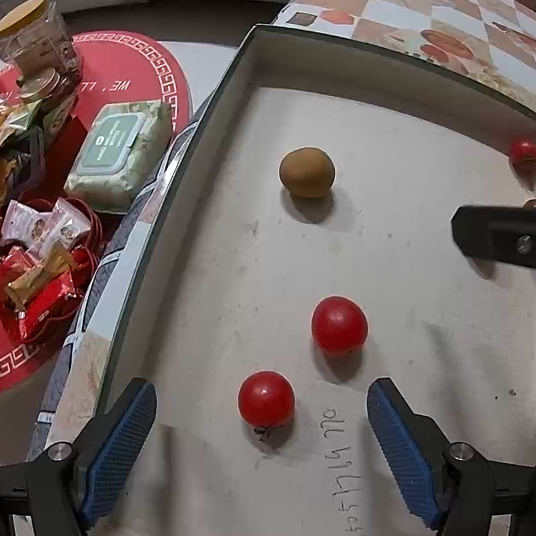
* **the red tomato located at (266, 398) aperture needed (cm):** 2.1
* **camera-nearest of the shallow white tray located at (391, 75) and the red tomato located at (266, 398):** red tomato
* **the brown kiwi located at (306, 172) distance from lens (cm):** 14.6
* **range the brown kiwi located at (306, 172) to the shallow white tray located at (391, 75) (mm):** 109
